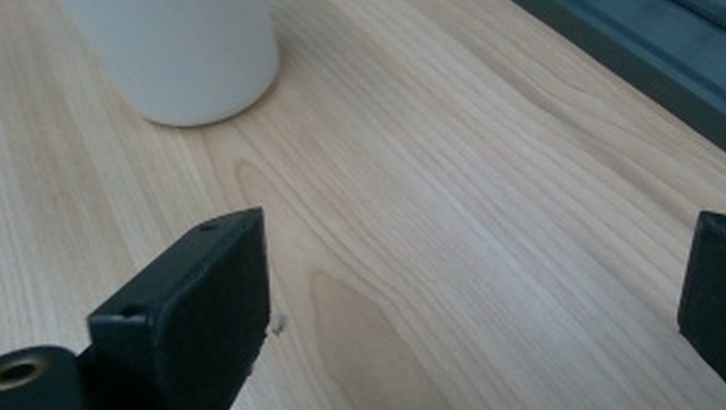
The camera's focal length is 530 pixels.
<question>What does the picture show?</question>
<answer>Two dark gripper fingers are open over a light wood-grain surface, with the bottom of a white rounded object at the upper left and a dark edge at the upper right.</answer>
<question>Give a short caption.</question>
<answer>Open gripper above a wooden surface</answer>
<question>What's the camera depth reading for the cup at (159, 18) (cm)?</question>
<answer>18.0 cm</answer>
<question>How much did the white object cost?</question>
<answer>The photo doesn't show what it cost, so I can't tell.</answer>
